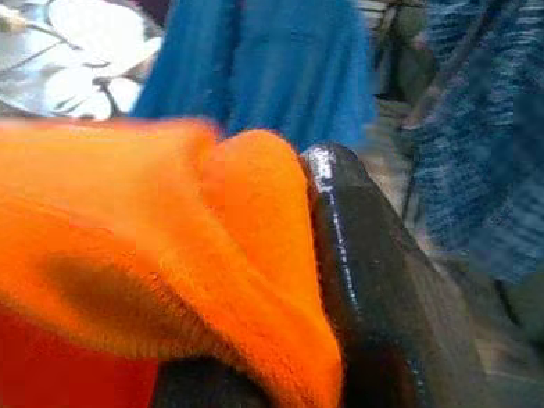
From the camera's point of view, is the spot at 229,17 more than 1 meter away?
No
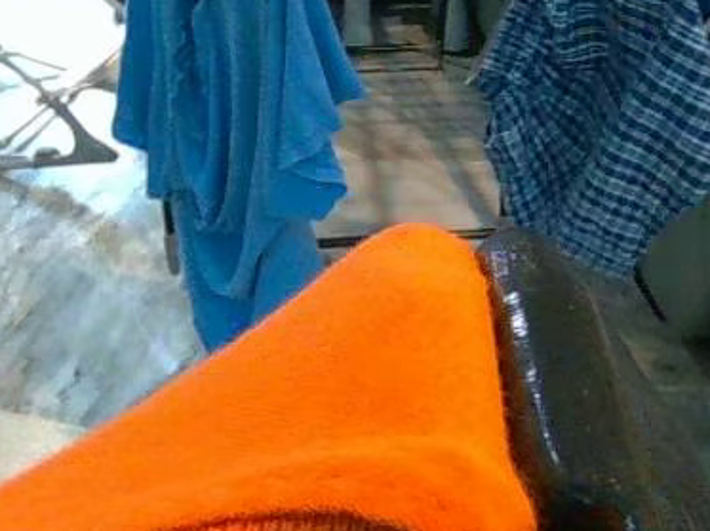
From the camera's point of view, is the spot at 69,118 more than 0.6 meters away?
Yes
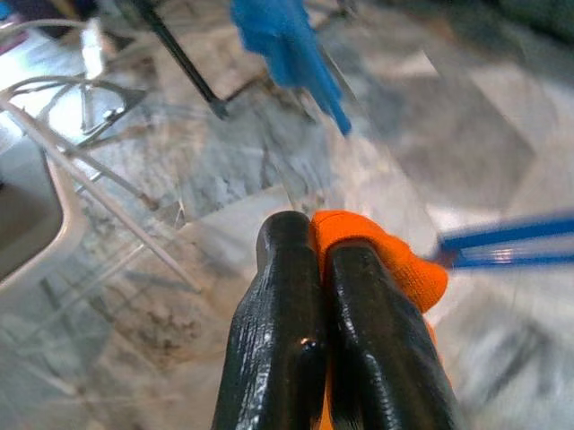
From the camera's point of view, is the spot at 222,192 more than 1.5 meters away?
No
